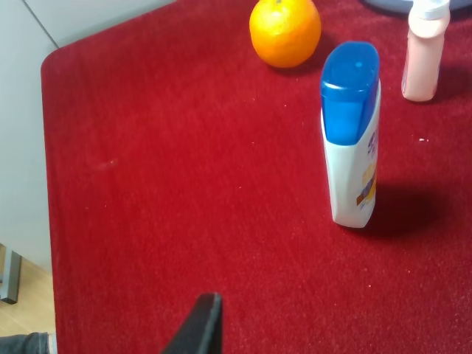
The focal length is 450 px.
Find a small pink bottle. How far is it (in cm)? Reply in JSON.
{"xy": [425, 54], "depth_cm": 36.9}
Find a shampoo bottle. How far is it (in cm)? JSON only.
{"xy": [352, 147], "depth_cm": 27.4}
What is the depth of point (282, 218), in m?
0.379
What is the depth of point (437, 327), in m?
0.311
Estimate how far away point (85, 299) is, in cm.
38.5
